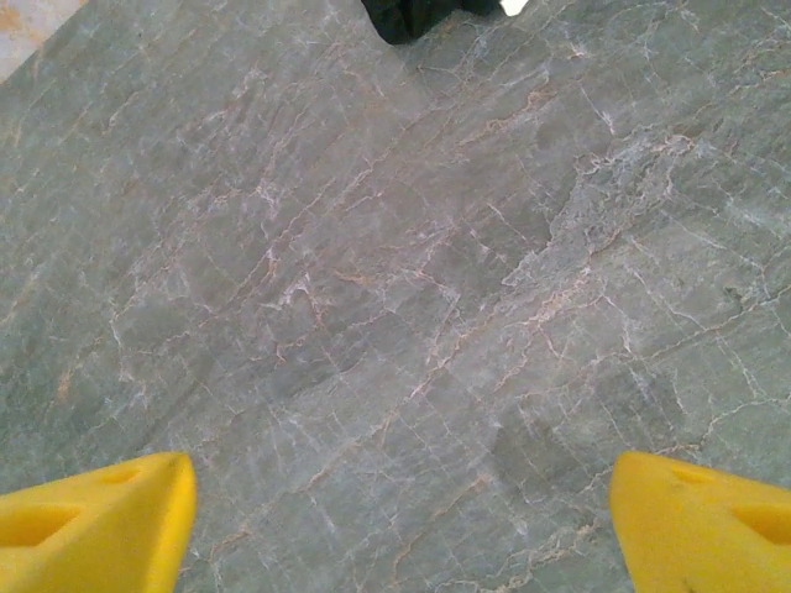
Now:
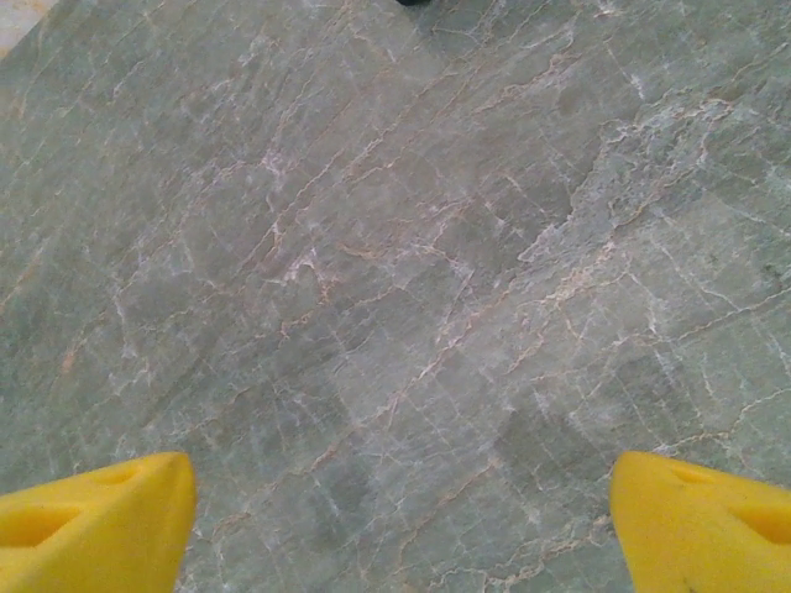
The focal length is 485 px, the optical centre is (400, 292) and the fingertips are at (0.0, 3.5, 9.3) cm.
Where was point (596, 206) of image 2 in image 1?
[573, 234]
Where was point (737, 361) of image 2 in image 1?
[704, 377]
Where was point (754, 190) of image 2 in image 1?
[715, 219]
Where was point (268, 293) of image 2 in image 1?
[264, 317]
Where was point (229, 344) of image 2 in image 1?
[225, 366]
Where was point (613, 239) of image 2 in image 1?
[589, 264]
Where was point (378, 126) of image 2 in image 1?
[368, 157]
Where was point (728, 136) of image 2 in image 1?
[691, 169]
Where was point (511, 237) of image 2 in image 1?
[494, 263]
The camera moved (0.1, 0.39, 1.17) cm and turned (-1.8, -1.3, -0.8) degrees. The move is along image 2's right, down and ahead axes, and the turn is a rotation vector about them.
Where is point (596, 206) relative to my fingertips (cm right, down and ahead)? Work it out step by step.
Match in image 1: (573, 234)
Lens distortion: small
Corrected for the turn = (573, 234) rotated by (1.8, 1.3, 0.8) degrees = (587, 220)
Parallax in y = 220 − 206 = 14 px
Pixels from centre = 220 − 292 = -72 px
Depth = (focal length × move down − pixels from centre × move ahead) ÷ parallax = (485 × 0.39 − (-72) × 1.17) ÷ 14 = (189.15 − (-84.24)) ÷ 14 = 273.39 ÷ 14 = 19.5 cm
Right of the camera = (x − centre x) × depth ÷ focal length = (596 − 400) × 19.5 ÷ 485 = 7.9 cm
Down from the camera = (y − centre y) × depth ÷ focal length = (206 − 292) × 19.5 ÷ 485 = -3.5 cm
From the fingertips = (right, down, depth) − fingertips = (7.9, -3.5, 19.5) − (0.0, 3.5, 9.3) = (7.9, -7.0, 10.2) cm
Would the fingertips close on that exact spot? no
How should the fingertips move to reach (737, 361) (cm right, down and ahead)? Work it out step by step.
Match in image 1: (704, 377)
Lens distortion: small
Corrected for the turn = (704, 377) rotated by (1.8, 1.3, 0.8) degrees = (717, 367)
Parallax in x = 717 − 737 = -20 px
Pixels from centre = 717 − 400 = 317 px
Depth = (focal length × move right − pixels from centre × move ahead) ÷ parallax = (485 × 0.1 − 317 × 1.17) ÷ (-20) = (48.5 − 370.89) ÷ (-20) = -322.39 ÷ (-20) = 16.1 cm
Right of the camera = (x − centre x) × depth ÷ focal length = (737 − 400) × 16.1 ÷ 485 = 11.2 cm
Down from the camera = (y − centre y) × depth ÷ focal length = (361 − 292) × 16.1 ÷ 485 = 2.3 cm
From the fingertips = (right, down, depth) − fingertips = (11.2, 2.3, 16.1) − (0.0, 3.5, 9.3) = (11.2, -1.2, 6.8) cm
Would the fingertips close on that exact spot? no
